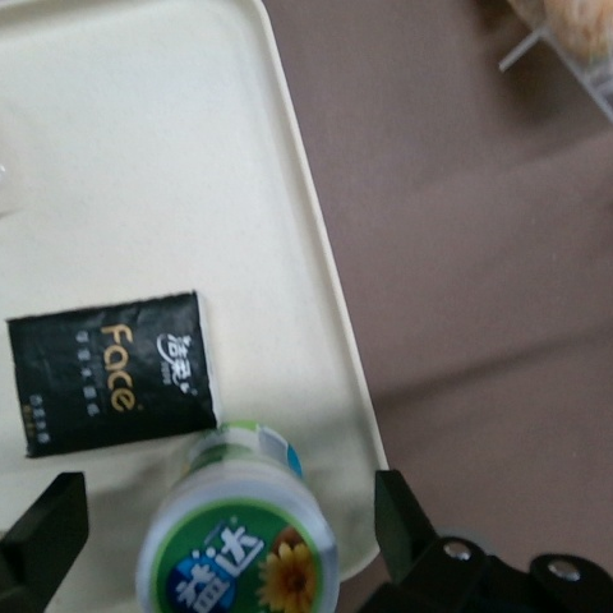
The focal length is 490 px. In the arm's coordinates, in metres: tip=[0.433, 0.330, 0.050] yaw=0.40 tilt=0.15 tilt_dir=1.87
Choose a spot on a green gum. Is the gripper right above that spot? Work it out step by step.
Green gum: at (239, 545)
Going straight down, the gripper lands at: (235, 476)
Gap right in the picture ≈ 0.003 m
Gap up in the picture ≈ -0.011 m
Picture right, in the arm's axes = (cos(yaw), sin(yaw)) = (cos(0.40), sin(0.40)) = (0.921, 0.389)
Picture up, in the arm's axes = (-sin(yaw), cos(yaw)) = (-0.389, 0.921)
Move = gap right * picture right + gap up * picture up = 0.003 * (0.921, 0.389) + (-0.011) * (-0.389, 0.921) = (0.007, -0.009) m
Target = tip + move = (0.433, 0.330) + (0.007, -0.009) = (0.440, 0.321) m
Distance to move = sqrt(0.007^2 + (-0.009)^2) = 0.011 m
Lined up (within 0.02 m)? 0.011 < 0.02, so yes
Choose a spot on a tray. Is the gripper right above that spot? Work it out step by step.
Tray: at (107, 178)
Going straight down, the gripper lands at: (235, 476)
Gap right in the picture ≈ -0.056 m
Gap up in the picture ≈ 0.113 m
Picture right, in the arm's axes = (cos(yaw), sin(yaw)) = (cos(0.40), sin(0.40)) = (0.921, 0.389)
Picture up, in the arm's axes = (-sin(yaw), cos(yaw)) = (-0.389, 0.921)
Move = gap right * picture right + gap up * picture up = -0.056 * (0.921, 0.389) + 0.113 * (-0.389, 0.921) = (-0.096, 0.082) m
Target = tip + move = (0.433, 0.330) + (-0.096, 0.082) = (0.337, 0.412) m
Distance to move = sqrt((-0.096)^2 + 0.082^2) = 0.126 m
Lined up (within 0.02 m)? 0.126 >= 0.02, so no
